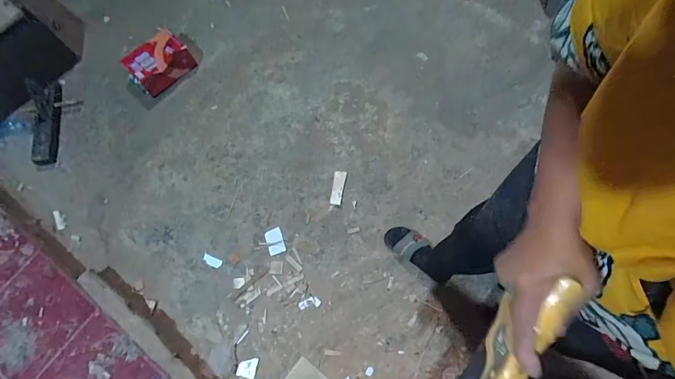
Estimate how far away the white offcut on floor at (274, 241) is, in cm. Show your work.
Edge pixels: (271, 229), (279, 254)
Actual size ~ 9.2 cm
Size in pixels = sqrt((279 - 271)**2 + (254 - 229)**2) = 26 px
Focal length ~ 350 px
Depth = focal length * actual size / size in pixels = 350 * 9.2 / 26 = 123.8 cm
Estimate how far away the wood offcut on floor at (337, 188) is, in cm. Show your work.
Edge pixels: (341, 171), (335, 205)
Actual size ~ 12.7 cm
Size in pixels = sqrt((341 - 335)**2 + (205 - 171)**2) = 35 px
Depth = focal length * actual size / size in pixels = 350 * 12.7 / 35 = 127.0 cm
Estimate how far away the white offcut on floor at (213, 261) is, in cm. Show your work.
Edge pixels: (203, 257), (221, 265)
Actual size ~ 6.9 cm
Size in pixels = sqrt((221 - 203)**2 + (265 - 257)**2) = 20 px
Depth = focal length * actual size / size in pixels = 350 * 6.9 / 20 = 120.8 cm
